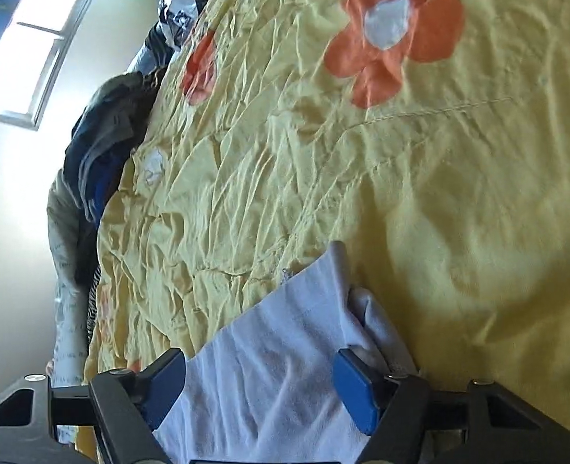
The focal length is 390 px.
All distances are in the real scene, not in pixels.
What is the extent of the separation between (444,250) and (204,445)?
7.59 inches

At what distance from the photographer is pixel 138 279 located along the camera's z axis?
43.3 centimetres

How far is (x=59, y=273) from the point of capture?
985mm

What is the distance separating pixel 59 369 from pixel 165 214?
2.949ft

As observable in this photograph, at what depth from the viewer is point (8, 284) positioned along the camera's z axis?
5.442 ft

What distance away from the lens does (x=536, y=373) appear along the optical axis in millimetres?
88

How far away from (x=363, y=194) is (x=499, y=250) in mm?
69

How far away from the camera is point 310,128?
0.209 meters

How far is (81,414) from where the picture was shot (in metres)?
0.076

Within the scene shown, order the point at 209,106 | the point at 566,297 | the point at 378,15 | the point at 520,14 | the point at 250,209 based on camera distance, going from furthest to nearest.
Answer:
the point at 209,106 → the point at 250,209 → the point at 378,15 → the point at 520,14 → the point at 566,297

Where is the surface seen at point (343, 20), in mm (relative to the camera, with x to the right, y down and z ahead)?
(35, -126, 205)

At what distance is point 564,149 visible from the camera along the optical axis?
9.5 cm

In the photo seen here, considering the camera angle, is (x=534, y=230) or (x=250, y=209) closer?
(x=534, y=230)

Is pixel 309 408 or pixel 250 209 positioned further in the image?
pixel 250 209

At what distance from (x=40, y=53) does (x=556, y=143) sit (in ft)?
7.510

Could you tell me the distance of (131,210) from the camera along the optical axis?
0.528 m

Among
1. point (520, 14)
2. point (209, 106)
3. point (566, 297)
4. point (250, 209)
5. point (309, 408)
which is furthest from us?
point (209, 106)

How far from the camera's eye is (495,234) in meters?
0.111

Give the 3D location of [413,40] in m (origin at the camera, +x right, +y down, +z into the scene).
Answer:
(0.059, -0.088, 0.157)

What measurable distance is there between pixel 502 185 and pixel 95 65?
2.207m

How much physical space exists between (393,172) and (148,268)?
1.075 feet

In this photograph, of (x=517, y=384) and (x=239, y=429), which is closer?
(x=517, y=384)

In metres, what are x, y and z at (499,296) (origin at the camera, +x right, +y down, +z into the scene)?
(0.066, 0.018, 0.105)
